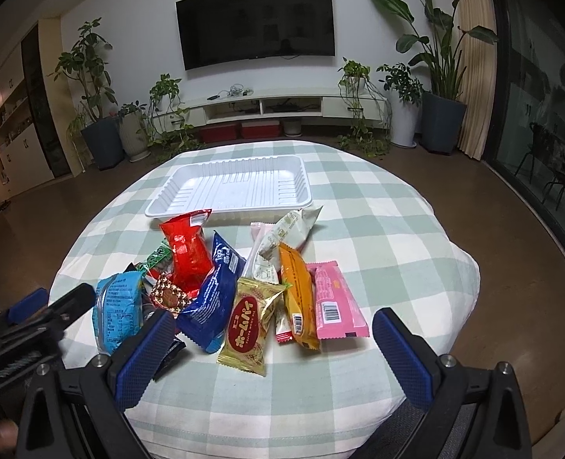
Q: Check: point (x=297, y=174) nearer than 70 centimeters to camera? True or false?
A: true
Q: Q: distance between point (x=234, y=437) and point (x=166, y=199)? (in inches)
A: About 15.7 inches, straight-line.
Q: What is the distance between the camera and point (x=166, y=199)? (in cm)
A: Estimated at 41.0 centimeters.
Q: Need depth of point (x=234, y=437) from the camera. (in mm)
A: Point (x=234, y=437) sits about 136 millimeters away.
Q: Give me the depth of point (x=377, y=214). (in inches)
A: Its depth is about 14.2 inches.
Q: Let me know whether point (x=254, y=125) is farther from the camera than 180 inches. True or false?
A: false
